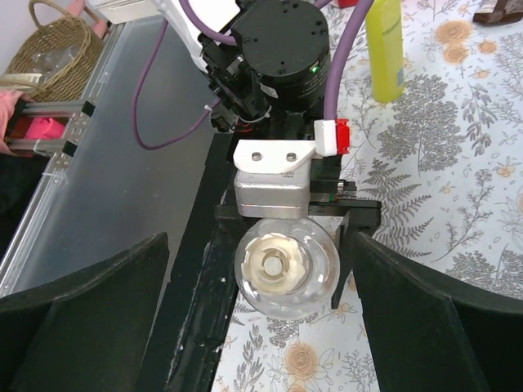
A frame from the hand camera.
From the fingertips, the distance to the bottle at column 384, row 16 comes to 0.322 m.
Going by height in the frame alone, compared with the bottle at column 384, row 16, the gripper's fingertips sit lower.
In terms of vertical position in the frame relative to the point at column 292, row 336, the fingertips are further up.
